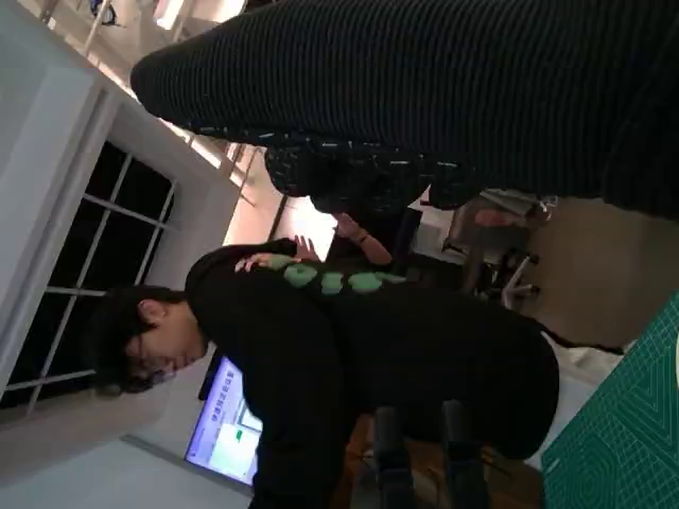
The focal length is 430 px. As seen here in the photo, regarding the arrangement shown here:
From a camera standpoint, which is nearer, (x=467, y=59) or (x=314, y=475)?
(x=467, y=59)

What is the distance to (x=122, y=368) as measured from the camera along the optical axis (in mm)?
778

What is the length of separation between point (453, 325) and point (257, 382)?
303 mm

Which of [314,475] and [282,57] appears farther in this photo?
[314,475]

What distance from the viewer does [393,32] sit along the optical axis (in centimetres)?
6.8

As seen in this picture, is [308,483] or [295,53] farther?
[308,483]

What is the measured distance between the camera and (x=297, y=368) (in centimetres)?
58.4

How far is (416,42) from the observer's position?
67mm

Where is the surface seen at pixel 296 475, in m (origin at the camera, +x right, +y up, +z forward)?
(-0.053, -0.282, 0.539)

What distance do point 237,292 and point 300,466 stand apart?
0.277 metres

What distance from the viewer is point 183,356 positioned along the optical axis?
797 mm

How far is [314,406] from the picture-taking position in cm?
56.5

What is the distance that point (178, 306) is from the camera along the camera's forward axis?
0.799 meters

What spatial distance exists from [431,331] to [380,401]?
128 millimetres

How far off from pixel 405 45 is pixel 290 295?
0.611m

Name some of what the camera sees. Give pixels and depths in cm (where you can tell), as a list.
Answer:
- glove (361,182)
- person (350,360): 63.9 cm
- mat (625,446)

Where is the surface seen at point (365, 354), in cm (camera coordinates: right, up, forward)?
(4.0, -15.2, 63.6)

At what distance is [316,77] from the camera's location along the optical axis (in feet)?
0.242
